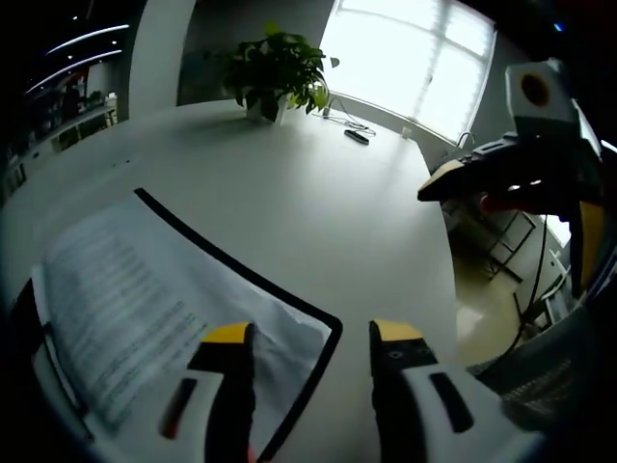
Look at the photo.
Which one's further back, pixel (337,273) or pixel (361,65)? pixel (361,65)
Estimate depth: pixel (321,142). 0.532 m
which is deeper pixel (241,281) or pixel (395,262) pixel (395,262)
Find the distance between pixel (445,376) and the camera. 0.047 m
